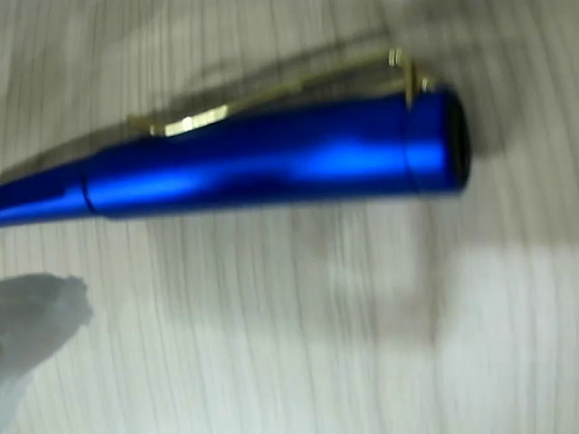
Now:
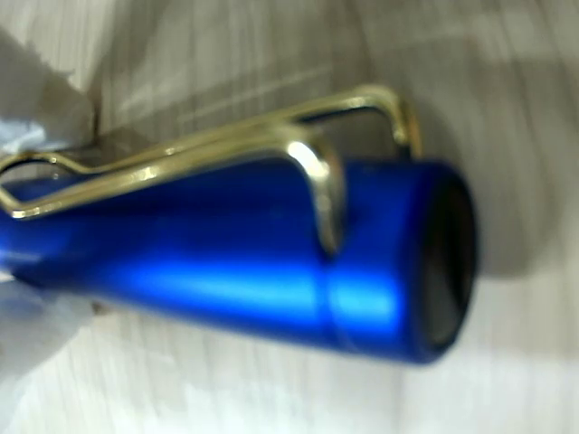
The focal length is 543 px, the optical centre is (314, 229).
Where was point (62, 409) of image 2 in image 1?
[145, 361]
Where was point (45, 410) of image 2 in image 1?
[123, 367]
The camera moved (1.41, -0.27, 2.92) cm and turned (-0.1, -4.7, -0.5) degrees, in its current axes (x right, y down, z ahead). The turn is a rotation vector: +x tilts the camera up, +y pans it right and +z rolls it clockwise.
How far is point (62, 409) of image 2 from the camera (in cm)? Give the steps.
In image 1: (145, 361)
Lens distortion: too large to triangulate
Depth by eye ~ 7.0 cm
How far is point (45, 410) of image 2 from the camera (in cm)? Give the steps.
In image 1: (123, 367)
Lens distortion: too large to triangulate
Depth by eye ~ 7.4 cm
